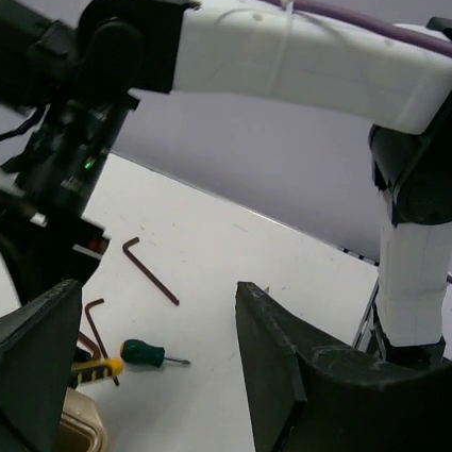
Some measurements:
<question>Relative to my fingertips, how far to the side is the tan toolbox seen at x=81, y=447, in cm?</question>
<answer>left by 7.4 cm</answer>
<question>Can you see if the stubby green-handled screwdriver is left of the fingertips? (Y/N)</question>
<answer>Y</answer>
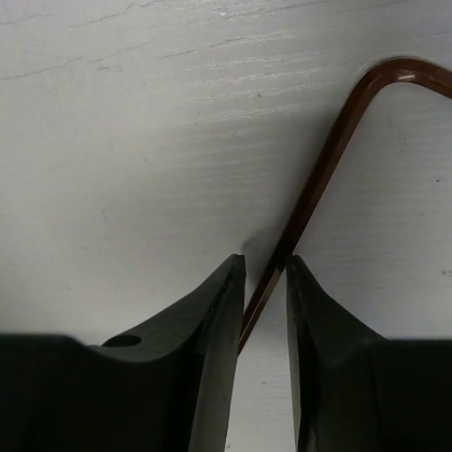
<question>Relative to my fingertips, how far to the side is the brown hex key, in cm?</question>
<answer>right by 4.2 cm</answer>
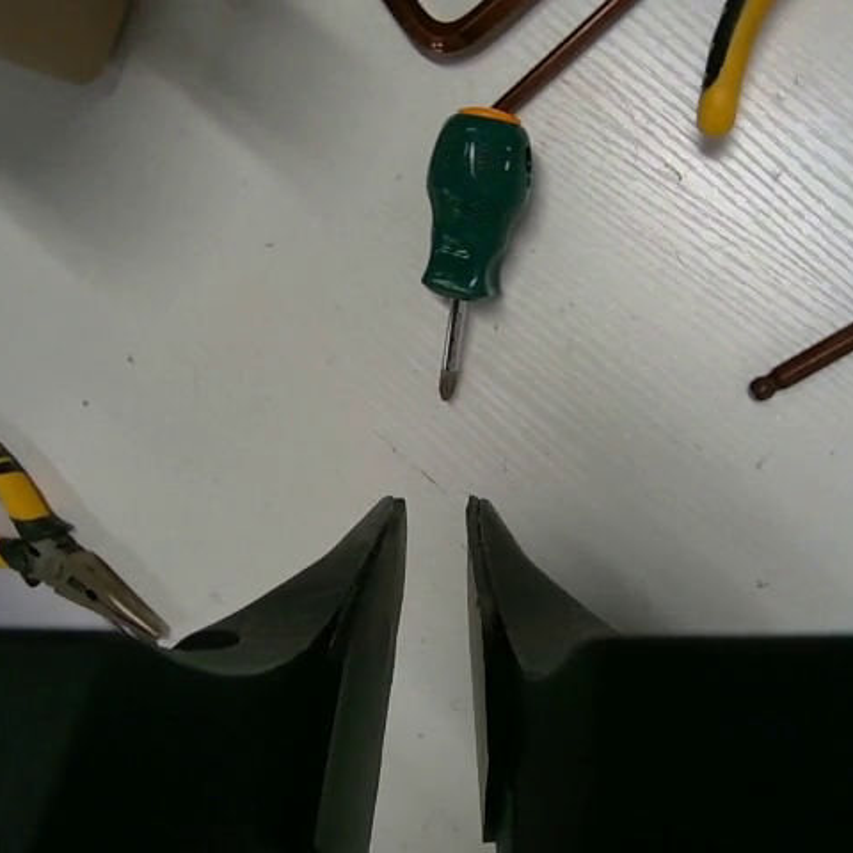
<question>Relative to my fingertips, how far to the side is the stubby green-handled screwdriver seen at x=482, y=155, in cm?</question>
<answer>right by 1.1 cm</answer>
